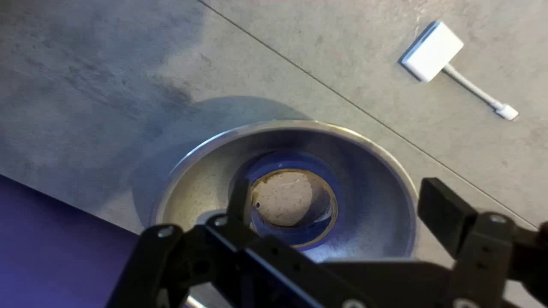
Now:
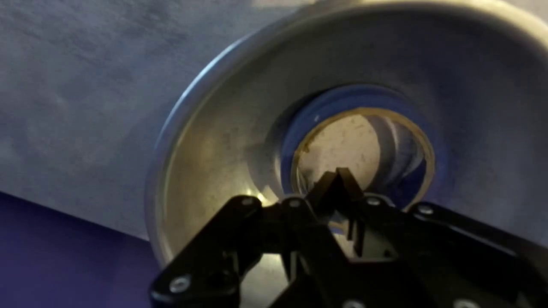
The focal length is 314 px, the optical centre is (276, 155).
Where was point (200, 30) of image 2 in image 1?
[210, 107]
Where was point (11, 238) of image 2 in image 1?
[63, 232]
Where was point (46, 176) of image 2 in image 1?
[92, 190]
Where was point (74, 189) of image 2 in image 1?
[110, 201]
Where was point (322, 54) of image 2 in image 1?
[287, 131]
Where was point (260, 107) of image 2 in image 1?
[246, 158]
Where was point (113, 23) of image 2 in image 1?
[154, 99]
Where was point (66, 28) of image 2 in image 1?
[124, 99]
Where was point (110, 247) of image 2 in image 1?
[130, 244]
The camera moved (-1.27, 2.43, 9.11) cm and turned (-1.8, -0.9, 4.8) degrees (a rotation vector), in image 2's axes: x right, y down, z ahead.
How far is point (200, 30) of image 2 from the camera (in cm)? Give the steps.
In image 1: (210, 107)
Lens distortion: small
With the camera's turn undone = (210, 107) rotated by (1.8, 0.9, -4.8) degrees = (211, 103)
Parallax in y = 103 - 30 = 73 px
Pixels from centre = 103 - 155 = -52 px
Depth = (focal length * move down - pixels from centre * move ahead) / parallax = (314 * 2.43 - (-52) * 9.11) / 73 = (763.02 - (-473.72)) / 73 = 1236.74 / 73 = 16.9 cm
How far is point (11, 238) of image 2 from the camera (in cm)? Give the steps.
In image 1: (63, 232)
Lens distortion: small
With the camera's turn undone = (63, 232) rotated by (1.8, 0.9, -4.8) degrees = (78, 238)
Parallax in x = 78 - 11 = 67 px
Pixels from centre = 78 - 276 = -198 px
Depth = (focal length * move right - pixels from centre * move ahead) / parallax = (314 * (-1.27) - (-198) * 9.11) / 67 = (-398.78 - (-1803.78)) / 67 = 1405 / 67 = 21.0 cm
